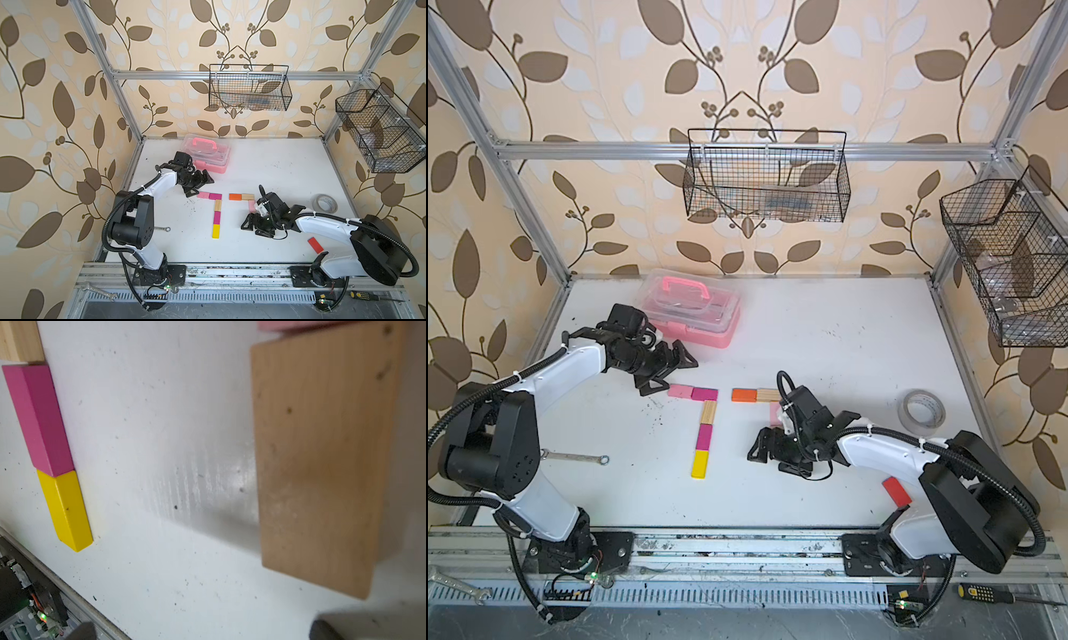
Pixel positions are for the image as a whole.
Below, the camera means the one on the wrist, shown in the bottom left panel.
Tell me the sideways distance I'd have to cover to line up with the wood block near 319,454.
For the wood block near 319,454: 1.1 inches to the right.
